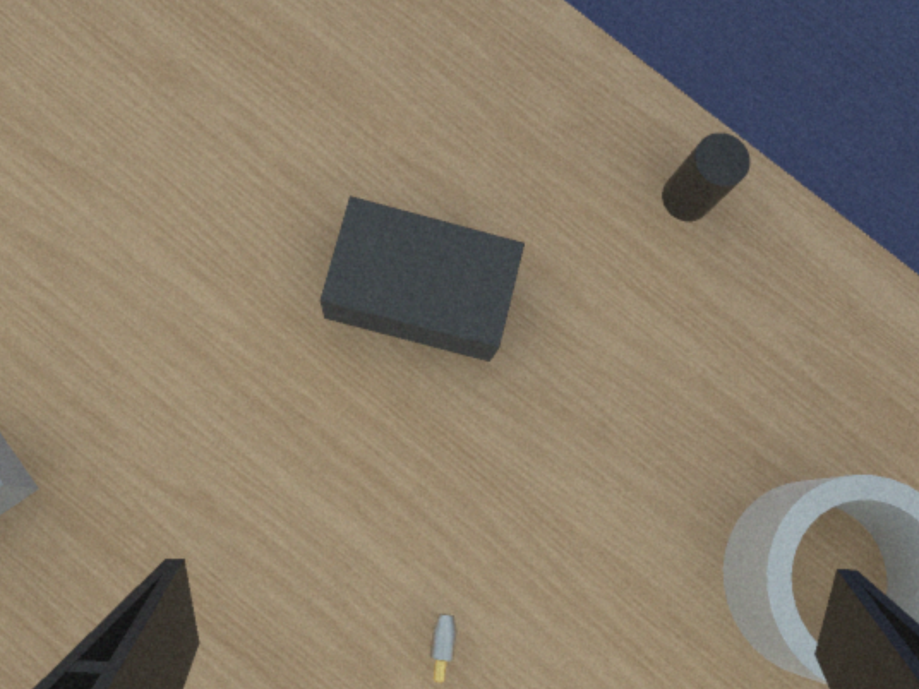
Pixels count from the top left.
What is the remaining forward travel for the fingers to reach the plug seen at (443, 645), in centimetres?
20.2 centimetres.

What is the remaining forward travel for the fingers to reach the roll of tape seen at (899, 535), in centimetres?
24.4 centimetres.

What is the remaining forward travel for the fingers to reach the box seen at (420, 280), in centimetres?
28.2 centimetres.

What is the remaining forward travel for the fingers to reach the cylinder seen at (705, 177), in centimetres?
31.6 centimetres.

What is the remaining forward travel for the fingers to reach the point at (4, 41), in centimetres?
36.8 centimetres.

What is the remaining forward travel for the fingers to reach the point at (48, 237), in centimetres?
30.9 centimetres.

